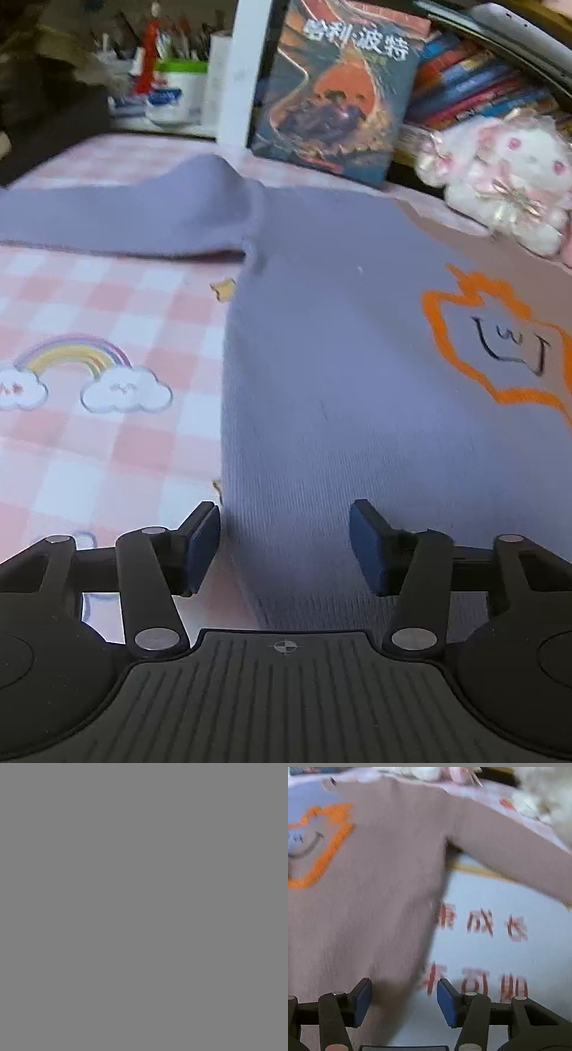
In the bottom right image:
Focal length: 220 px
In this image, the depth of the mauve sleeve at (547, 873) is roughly 10 inches.
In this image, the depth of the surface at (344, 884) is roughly 9 inches.
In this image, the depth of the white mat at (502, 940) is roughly 8 inches.
